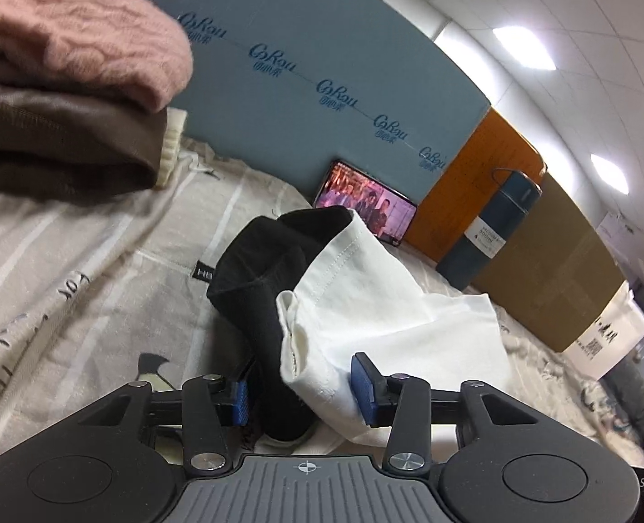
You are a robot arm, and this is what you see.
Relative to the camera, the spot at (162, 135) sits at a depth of 21.3 cm.
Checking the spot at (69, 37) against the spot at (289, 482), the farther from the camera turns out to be the spot at (69, 37).
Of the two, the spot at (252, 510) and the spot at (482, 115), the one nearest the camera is the spot at (252, 510).
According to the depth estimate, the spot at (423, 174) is 47.5 cm from the camera.
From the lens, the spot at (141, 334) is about 13.9 cm away.
